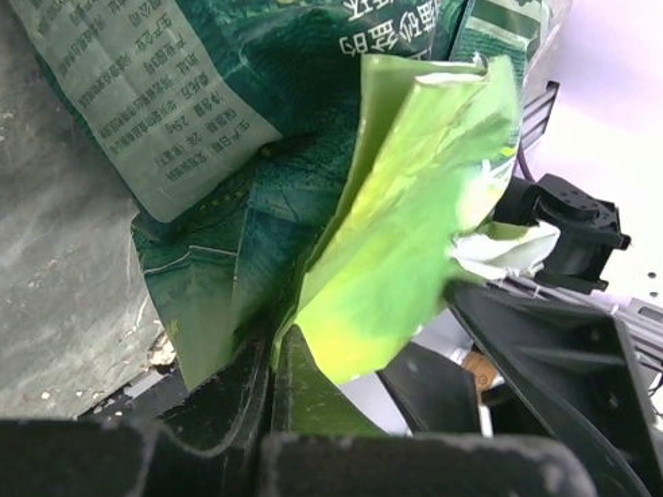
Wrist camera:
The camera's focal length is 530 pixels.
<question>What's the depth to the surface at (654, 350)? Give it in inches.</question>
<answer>about 29.3 inches</answer>
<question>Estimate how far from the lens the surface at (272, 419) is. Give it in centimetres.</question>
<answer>about 8.0 centimetres</answer>
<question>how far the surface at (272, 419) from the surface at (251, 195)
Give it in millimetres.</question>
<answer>about 64 millimetres</answer>
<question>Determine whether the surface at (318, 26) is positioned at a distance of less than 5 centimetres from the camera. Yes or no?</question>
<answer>no</answer>
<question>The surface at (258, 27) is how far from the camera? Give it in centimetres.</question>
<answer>about 11.1 centimetres</answer>
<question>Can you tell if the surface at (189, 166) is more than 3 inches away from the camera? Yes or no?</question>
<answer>yes</answer>
